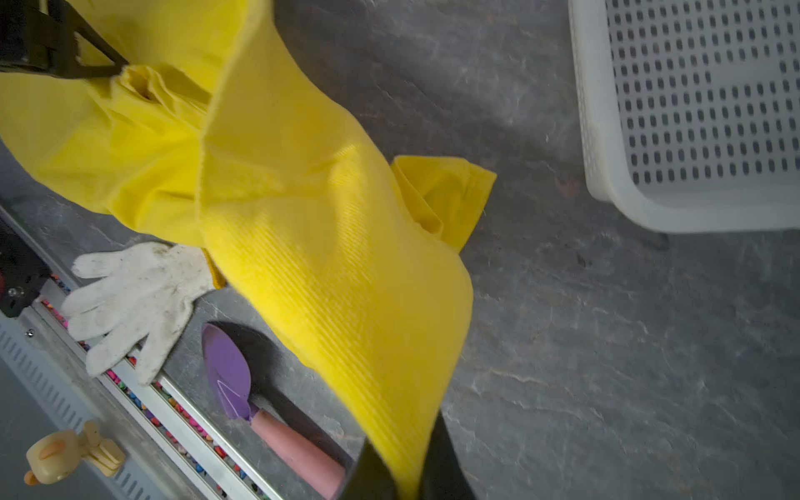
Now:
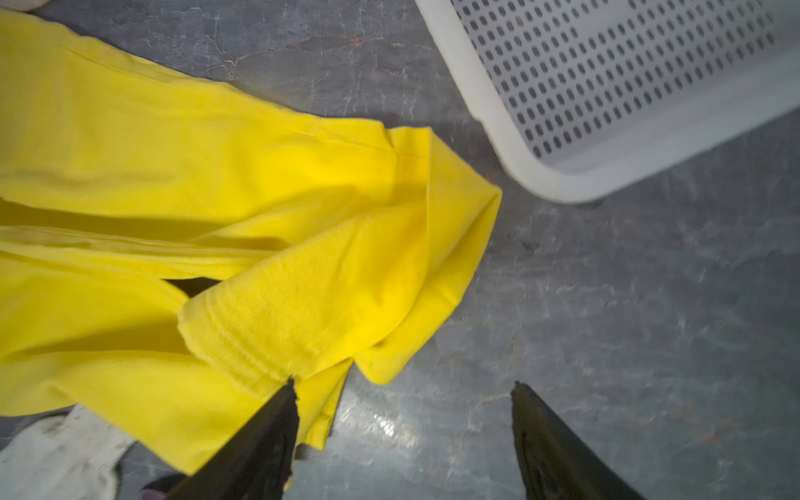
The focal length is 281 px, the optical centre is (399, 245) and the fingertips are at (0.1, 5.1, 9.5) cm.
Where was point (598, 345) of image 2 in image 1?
[613, 370]
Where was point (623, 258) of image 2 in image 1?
[669, 306]
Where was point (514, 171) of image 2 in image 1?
[610, 185]
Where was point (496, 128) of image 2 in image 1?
[606, 140]
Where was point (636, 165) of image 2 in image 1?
[721, 220]
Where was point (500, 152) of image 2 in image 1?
[602, 163]
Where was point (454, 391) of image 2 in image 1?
[470, 353]
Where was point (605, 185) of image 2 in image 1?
[685, 227]
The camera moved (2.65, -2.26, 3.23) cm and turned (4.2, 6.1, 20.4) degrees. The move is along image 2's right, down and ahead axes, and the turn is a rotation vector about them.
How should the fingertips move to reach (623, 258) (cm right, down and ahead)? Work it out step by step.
Match in image 1: (669, 306)
Lens distortion: small, but non-square pixels can throw off triangulation
Depth by eye ~ 23.6 cm
Right of the camera = (x - centre x) * depth / focal length = (623 - 399) * 23.6 / 281 = 18.8 cm
Down from the camera = (y - centre y) * depth / focal length = (258 - 245) * 23.6 / 281 = 1.1 cm
From the fingertips = (right, down, depth) - fingertips = (18.8, 1.1, 23.6) - (0.1, 5.1, 9.5) = (18.7, -4.0, 14.1) cm
Between the fingers? no
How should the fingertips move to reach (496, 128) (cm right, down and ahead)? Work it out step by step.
Match in image 1: (606, 140)
Lens distortion: small, but non-square pixels can throw off triangulation
Depth by eye ~ 15.1 cm
Right of the camera ~ 5.2 cm
Down from the camera ~ -5.9 cm
From the fingertips = (right, down, depth) - fingertips = (5.2, -5.9, 15.1) - (0.1, 5.1, 9.5) = (5.1, -11.0, 5.6) cm
Between the fingers? no
